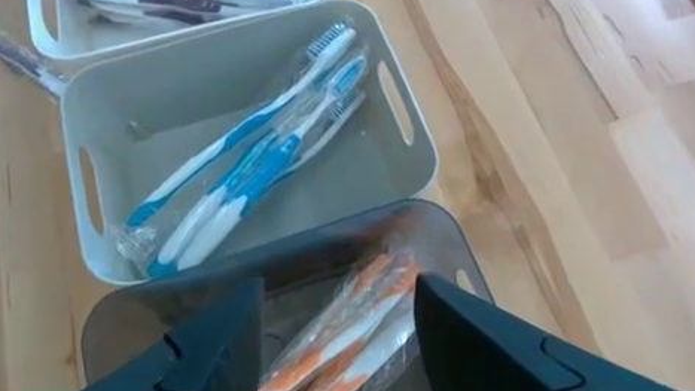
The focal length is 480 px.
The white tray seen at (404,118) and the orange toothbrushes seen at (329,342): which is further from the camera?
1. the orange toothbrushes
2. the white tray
2
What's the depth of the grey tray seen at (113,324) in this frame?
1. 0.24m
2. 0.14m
1
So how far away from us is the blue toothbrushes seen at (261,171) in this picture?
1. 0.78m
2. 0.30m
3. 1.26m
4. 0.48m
2
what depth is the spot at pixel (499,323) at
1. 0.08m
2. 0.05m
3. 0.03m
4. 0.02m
1
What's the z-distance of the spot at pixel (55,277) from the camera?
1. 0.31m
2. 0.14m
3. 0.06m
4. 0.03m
1
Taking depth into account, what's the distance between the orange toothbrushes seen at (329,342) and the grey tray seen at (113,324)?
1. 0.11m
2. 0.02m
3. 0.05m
1
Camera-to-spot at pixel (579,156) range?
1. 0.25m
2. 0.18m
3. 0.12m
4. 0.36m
4
